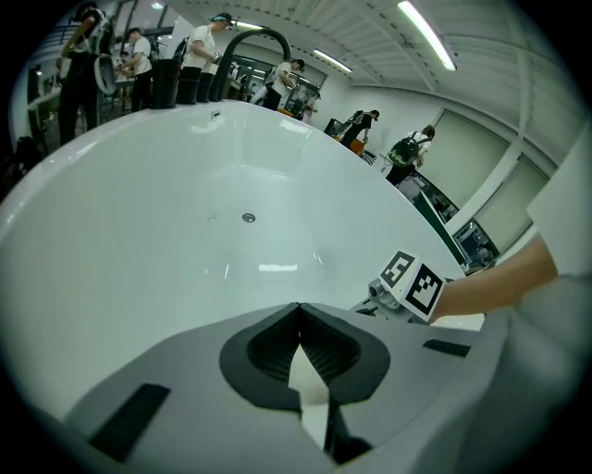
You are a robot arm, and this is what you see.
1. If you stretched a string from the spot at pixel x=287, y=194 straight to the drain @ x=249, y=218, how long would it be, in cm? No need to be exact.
37 cm or so.
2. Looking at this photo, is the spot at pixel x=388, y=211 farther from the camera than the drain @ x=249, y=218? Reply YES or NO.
NO
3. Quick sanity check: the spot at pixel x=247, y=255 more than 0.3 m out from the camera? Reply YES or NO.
YES
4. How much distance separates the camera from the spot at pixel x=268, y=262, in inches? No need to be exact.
It's about 22 in away.
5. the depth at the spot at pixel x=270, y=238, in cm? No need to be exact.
Its depth is about 64 cm.
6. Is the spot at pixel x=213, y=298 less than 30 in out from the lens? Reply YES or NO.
YES
